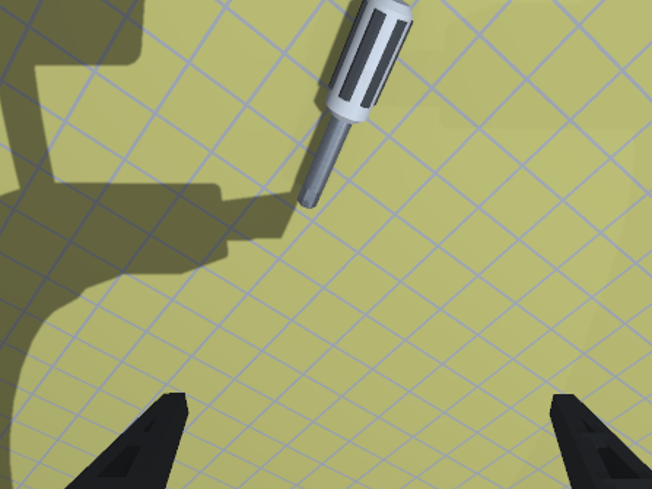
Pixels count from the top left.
[request] Is the spot at pixel (277, 183) nearer to the camera than the screwdriver at (358, 81), or the other way round?
[reply] It's the screwdriver at (358, 81).
[request] Could you estimate how far the spot at pixel (248, 478) is from the camera? Use cm.
[reply] 41.3 cm or so.
[request] The spot at pixel (525, 451) closer than 64 cm to the lens? Answer yes or no.
[reply] Yes
[request] How much more distant from the viewpoint is the spot at pixel (239, 445) than the spot at pixel (78, 133)? Use cm.
[reply] It's 11.3 cm deeper.
[request] Between the spot at pixel (445, 12) and the spot at pixel (449, 364), how much farther out is the latter? Use cm.
[reply] The spot at pixel (449, 364) is farther by 10.5 cm.
[request] I'd like to know the distance between the spot at pixel (239, 445) and the screwdriver at (358, 81). Use cm.
[reply] They're about 26.4 cm apart.
